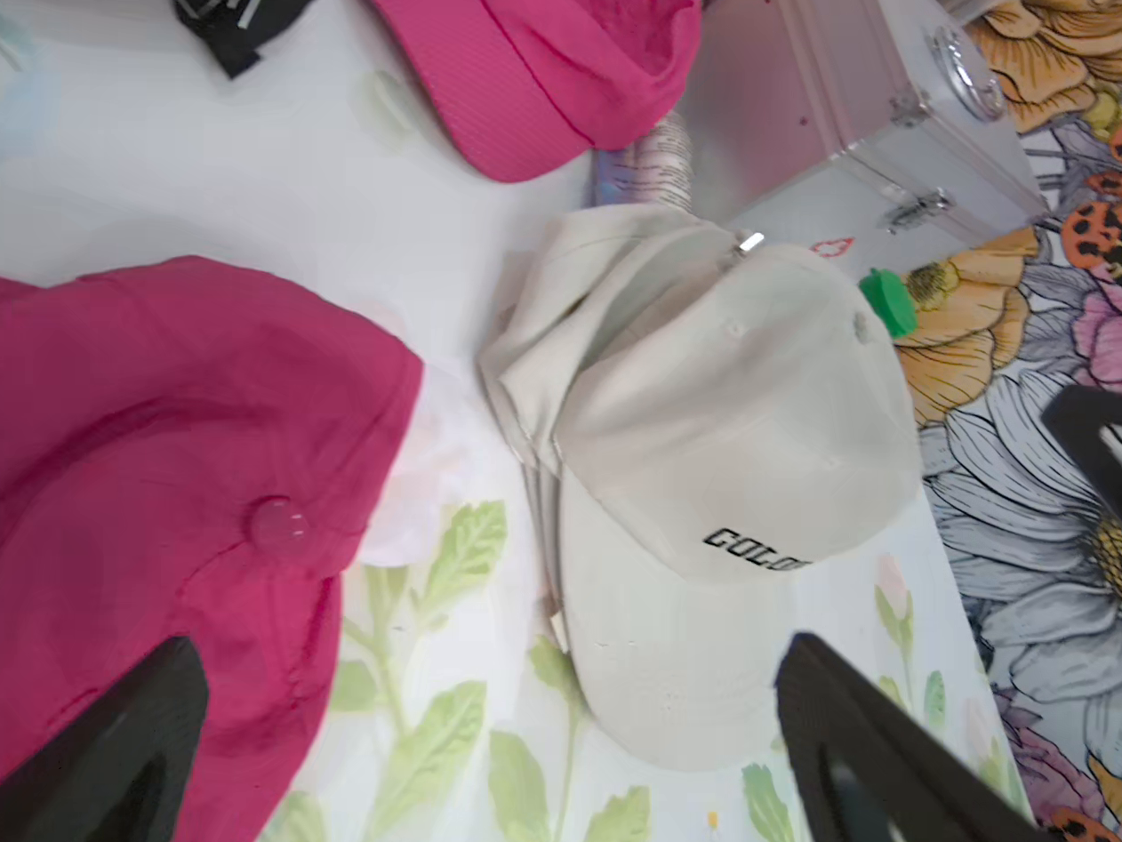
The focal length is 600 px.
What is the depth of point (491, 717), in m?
0.248
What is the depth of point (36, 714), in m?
0.140
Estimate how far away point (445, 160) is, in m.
0.335
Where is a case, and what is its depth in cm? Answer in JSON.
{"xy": [851, 132], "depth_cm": 35.3}
